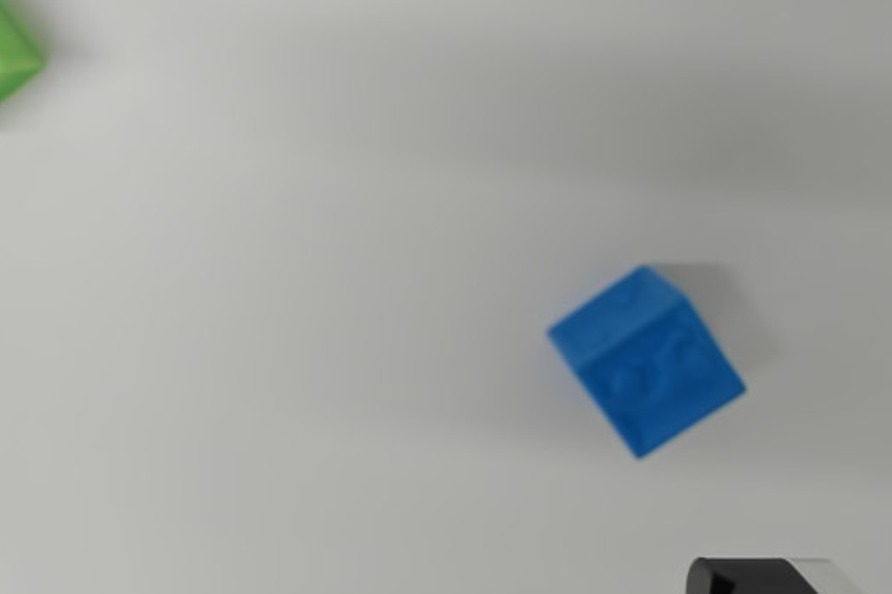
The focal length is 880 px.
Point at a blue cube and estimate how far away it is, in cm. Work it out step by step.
Pixel: (640, 349)
Edges: (602, 293), (690, 425)
Size in the image = sqrt((690 - 602)^2 + (425 - 293)^2) = 159 px
Actual size ≈ 6.9 cm
Distance from the camera = focal length * actual size / size in the image = 880 * 6.9 / 159 = 38.2 cm
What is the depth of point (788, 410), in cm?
42.8
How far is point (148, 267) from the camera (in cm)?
40.4
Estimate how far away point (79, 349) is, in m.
0.416
